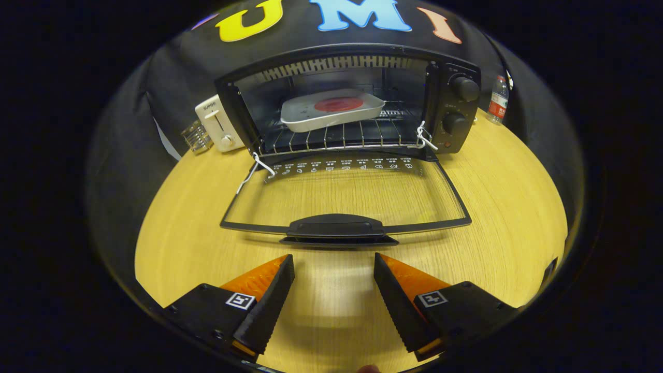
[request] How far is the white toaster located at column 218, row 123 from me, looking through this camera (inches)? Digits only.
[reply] 9.0
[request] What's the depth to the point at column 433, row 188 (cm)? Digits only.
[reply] 17.2
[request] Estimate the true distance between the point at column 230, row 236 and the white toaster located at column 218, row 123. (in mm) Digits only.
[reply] 233
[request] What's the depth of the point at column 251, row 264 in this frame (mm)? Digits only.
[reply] 140
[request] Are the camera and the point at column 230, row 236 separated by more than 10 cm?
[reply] yes
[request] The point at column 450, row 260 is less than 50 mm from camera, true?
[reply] no
